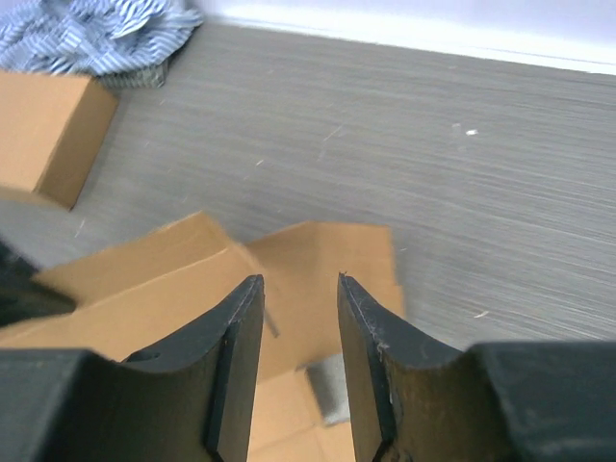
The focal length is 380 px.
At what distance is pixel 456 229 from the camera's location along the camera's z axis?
411 mm

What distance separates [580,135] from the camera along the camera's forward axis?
0.410 metres

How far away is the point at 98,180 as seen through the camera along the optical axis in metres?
0.552

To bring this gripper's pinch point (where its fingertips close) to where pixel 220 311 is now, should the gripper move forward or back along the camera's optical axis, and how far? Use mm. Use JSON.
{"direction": "back", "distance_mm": 46}

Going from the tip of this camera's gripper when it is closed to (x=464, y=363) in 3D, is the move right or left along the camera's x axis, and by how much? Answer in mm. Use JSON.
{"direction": "right", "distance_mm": 18}

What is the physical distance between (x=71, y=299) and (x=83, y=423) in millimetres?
251

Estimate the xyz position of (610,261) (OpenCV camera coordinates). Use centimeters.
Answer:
(30.2, 2.5, 36.7)

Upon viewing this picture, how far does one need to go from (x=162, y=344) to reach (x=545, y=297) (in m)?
0.398

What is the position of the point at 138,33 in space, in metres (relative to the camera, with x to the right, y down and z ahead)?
(-0.242, -0.298, 0.551)

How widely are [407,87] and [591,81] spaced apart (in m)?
0.203

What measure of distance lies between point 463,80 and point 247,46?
0.312 metres

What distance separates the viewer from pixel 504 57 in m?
0.460

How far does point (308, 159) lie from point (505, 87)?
251mm

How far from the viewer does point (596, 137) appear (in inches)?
15.99

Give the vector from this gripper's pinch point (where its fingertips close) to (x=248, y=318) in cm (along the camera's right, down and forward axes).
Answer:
(-1.3, 0.5, -4.3)

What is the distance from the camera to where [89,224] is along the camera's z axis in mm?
531

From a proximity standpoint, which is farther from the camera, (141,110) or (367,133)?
(141,110)

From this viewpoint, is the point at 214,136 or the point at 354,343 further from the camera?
the point at 214,136

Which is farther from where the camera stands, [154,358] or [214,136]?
[214,136]

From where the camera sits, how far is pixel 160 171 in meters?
0.530

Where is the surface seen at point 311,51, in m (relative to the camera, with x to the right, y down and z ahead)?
(0.012, -0.260, 0.532)

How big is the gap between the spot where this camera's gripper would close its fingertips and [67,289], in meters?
0.175

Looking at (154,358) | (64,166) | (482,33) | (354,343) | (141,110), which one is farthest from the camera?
(141,110)

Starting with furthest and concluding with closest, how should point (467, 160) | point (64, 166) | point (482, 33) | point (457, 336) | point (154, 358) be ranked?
1. point (64, 166)
2. point (482, 33)
3. point (467, 160)
4. point (457, 336)
5. point (154, 358)

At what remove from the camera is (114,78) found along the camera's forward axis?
0.579 meters

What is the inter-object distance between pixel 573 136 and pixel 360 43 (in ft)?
0.942

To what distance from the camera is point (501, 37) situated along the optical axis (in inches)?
18.01
